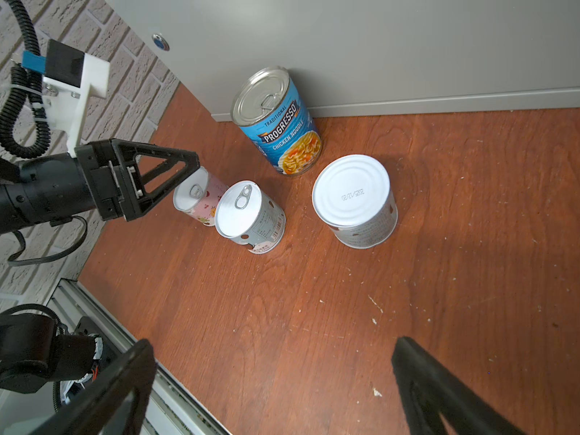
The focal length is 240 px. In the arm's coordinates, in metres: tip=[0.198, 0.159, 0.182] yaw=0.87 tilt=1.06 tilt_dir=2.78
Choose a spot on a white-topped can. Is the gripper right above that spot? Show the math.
White-topped can: at (198, 194)
Where the gripper would land: (366, 351)
Offset right in the image ~ -0.199 m
Offset up in the image ~ 0.200 m
Image right, in the arm's axes = (cos(yaw), sin(yaw)) = (cos(0.87), sin(0.87)) = (0.645, 0.764)
Image up, in the arm's axes = (-sin(yaw), cos(yaw)) = (-0.764, 0.645)
Move = offset right * image right + offset up * image up = -0.199 * (0.645, 0.764) + 0.200 * (-0.764, 0.645) = (-0.281, -0.023) m
Goal = tip + move = (0.198, 0.159) + (-0.281, -0.023) = (-0.083, 0.136) m
Distance to move = sqrt((-0.281)**2 + (-0.023)**2) = 0.282 m
Lined up (within 0.02 m)? 0.282 >= 0.02, so no
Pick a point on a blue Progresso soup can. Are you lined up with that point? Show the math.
Blue Progresso soup can: at (271, 115)
Where the gripper would land: (366, 351)
Offset right in the image ~ -0.043 m
Offset up in the image ~ 0.222 m
Image right, in the arm's axes = (cos(yaw), sin(yaw)) = (cos(0.87), sin(0.87)) = (0.645, 0.764)
Image up, in the arm's axes = (-sin(yaw), cos(yaw)) = (-0.764, 0.645)
Move = offset right * image right + offset up * image up = -0.043 * (0.645, 0.764) + 0.222 * (-0.764, 0.645) = (-0.197, 0.110) m
Goal = tip + move = (0.198, 0.159) + (-0.197, 0.110) = (0.001, 0.269) m
Distance to move = sqrt((-0.197)**2 + 0.110**2) = 0.226 m
Lined up (within 0.02 m)? 0.226 >= 0.02, so no
